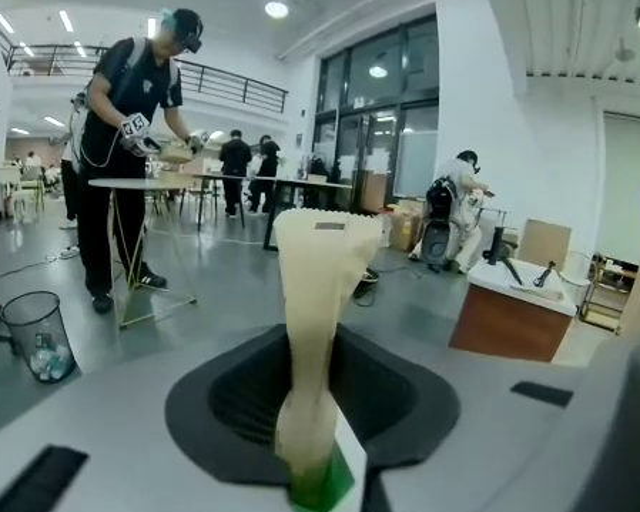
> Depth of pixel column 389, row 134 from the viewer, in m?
3.86
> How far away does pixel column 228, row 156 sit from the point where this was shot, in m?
3.12
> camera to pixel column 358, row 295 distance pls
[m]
1.62
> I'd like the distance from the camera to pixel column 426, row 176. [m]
3.52
